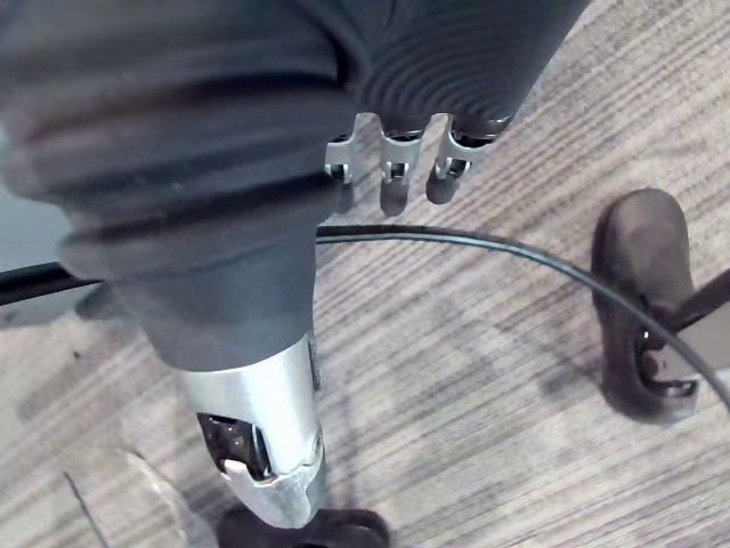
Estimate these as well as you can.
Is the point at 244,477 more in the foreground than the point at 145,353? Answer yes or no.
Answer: Yes.
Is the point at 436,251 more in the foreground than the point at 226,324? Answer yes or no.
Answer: No.
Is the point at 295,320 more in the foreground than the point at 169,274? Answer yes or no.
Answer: No.
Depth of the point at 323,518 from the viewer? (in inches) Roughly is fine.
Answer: 14 inches.
